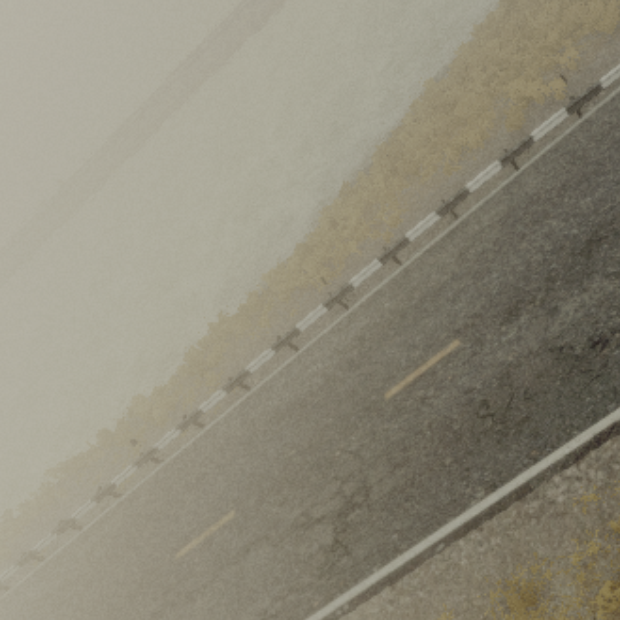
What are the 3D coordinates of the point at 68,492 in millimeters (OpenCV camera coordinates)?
(-8791, 6776, 23416)

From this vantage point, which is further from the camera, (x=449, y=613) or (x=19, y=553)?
(x=19, y=553)

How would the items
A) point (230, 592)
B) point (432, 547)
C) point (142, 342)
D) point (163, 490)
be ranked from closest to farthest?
point (432, 547), point (230, 592), point (163, 490), point (142, 342)

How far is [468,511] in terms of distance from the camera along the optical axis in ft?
37.4

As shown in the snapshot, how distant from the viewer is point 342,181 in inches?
877

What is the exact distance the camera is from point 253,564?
14546 millimetres

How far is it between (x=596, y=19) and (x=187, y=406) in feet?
56.8

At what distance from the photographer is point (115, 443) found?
72.2 ft

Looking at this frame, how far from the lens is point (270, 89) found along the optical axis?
33.3m

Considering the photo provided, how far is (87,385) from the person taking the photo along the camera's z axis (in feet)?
95.1

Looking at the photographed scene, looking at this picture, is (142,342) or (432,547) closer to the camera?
(432,547)

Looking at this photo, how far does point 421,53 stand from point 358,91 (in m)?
3.23

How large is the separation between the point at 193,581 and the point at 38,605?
25.1 feet

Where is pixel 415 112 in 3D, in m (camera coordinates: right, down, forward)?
(3.77, -6.94, 20.91)

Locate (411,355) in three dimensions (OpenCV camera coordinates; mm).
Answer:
(2515, 1096, 14435)

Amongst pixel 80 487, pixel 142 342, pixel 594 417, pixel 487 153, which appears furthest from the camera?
pixel 142 342

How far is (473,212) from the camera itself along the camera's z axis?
51.6ft

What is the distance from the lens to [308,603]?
42.4 ft

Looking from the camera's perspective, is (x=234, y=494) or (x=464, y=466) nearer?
(x=464, y=466)
